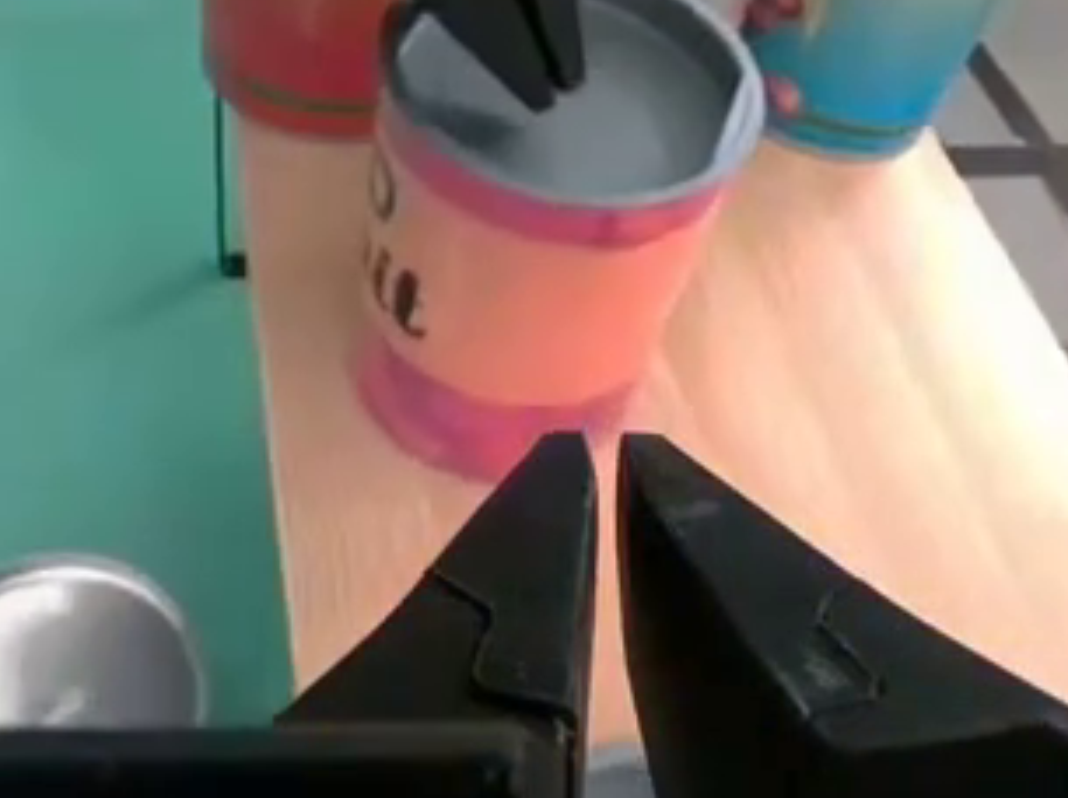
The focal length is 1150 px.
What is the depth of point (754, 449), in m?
0.246
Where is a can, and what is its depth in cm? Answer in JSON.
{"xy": [544, 208], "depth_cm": 16.5}
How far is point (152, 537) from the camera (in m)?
0.361
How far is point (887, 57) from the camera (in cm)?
28.6
